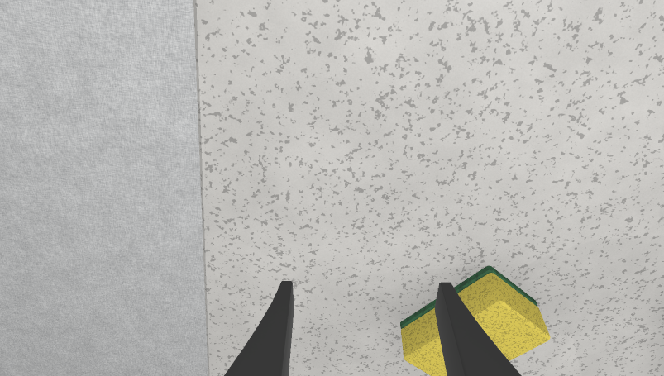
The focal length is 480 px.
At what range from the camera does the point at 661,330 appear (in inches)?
15.06

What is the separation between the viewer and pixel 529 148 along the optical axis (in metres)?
0.289

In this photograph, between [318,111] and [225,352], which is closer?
[318,111]

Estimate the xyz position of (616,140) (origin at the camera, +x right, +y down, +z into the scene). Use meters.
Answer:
(0.167, -0.028, 0.284)

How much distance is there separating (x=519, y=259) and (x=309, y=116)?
0.183 meters

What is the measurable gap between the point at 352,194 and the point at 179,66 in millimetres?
844

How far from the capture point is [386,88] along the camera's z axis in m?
0.269

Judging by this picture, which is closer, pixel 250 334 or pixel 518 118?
pixel 518 118

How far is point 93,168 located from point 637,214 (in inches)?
46.87

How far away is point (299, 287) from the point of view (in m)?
0.366

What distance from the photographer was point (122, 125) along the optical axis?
112.6 cm

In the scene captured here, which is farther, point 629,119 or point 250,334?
point 250,334

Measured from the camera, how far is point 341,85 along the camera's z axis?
0.269 metres

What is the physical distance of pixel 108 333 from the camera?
62.51 inches

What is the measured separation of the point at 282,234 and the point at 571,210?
19.2cm

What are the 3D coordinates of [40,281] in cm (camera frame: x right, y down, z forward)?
(-87.8, 28.1, 144.9)

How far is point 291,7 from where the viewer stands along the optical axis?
0.245 m
